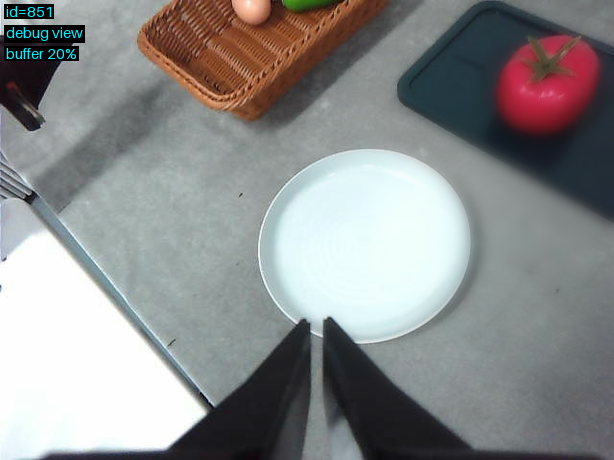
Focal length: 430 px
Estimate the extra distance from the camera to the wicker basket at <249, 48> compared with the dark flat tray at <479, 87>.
About 92 mm further away.

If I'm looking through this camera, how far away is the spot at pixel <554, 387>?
It's 315 mm away.

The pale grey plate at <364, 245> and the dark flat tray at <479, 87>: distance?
They're about 204 mm apart.

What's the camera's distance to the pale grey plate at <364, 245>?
390 mm from the camera.

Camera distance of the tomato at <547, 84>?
351 mm, roughly.

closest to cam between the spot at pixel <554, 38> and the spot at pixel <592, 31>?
The spot at pixel <554, 38> is closer.

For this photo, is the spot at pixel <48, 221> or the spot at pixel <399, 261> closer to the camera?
The spot at pixel <399, 261> is the nearer one.

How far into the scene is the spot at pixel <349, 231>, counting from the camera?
The depth is 399 mm.

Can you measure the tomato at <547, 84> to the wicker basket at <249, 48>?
I get 337 mm.

